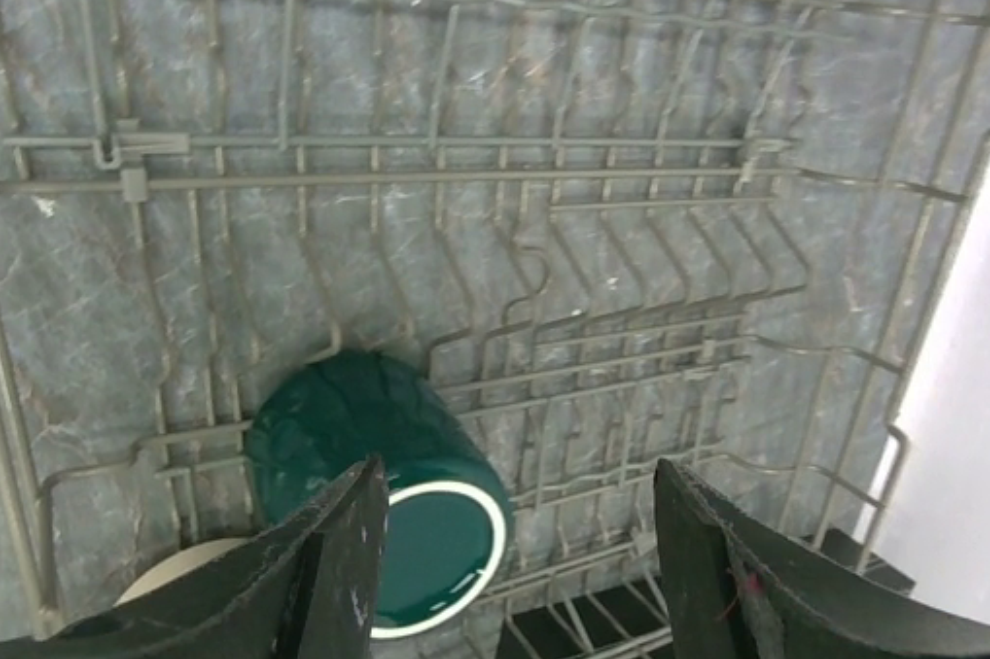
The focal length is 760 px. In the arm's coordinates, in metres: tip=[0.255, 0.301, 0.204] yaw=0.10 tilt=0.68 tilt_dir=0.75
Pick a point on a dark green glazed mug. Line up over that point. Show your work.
Dark green glazed mug: pixel (349, 409)
Where the gripper would land: (253, 240)
Error right in the image ~ 0.014 m
Error up in the image ~ -0.058 m
Image right, in the arm's axes = (cos(yaw), sin(yaw)) = (cos(0.10), sin(0.10)) = (0.995, 0.100)
Image up, in the arm's axes = (-sin(yaw), cos(yaw)) = (-0.100, 0.995)
Move = error right * image right + error up * image up = 0.014 * (0.995, 0.100) + (-0.058) * (-0.100, 0.995) = (0.020, -0.056) m
Goal = tip + move = (0.255, 0.301) + (0.020, -0.056) = (0.275, 0.245) m
Length of the move = sqrt(0.020**2 + (-0.056)**2) = 0.059 m
Lined up before the move (within 0.02 m)? 0.059 >= 0.02, so no
